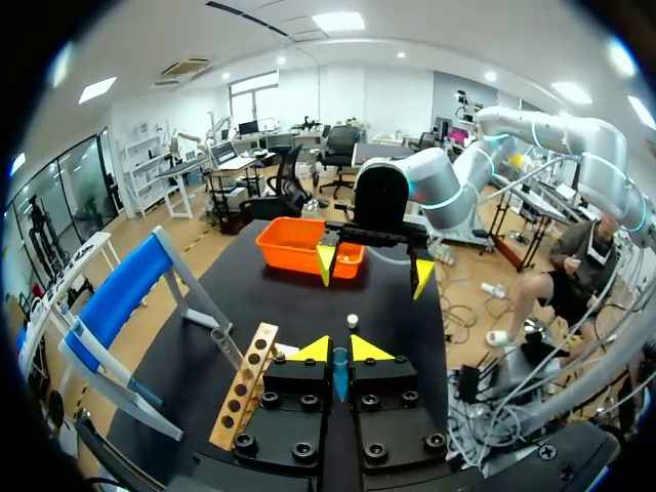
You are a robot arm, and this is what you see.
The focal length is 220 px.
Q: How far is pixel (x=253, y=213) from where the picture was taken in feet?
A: 4.7 ft
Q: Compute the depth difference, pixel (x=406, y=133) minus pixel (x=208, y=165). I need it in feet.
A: 2.5 ft
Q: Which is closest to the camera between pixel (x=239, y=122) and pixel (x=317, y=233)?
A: pixel (x=317, y=233)
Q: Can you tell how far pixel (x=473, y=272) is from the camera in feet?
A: 5.8 ft
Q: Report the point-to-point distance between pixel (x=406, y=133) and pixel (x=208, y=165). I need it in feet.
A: 14.3 ft
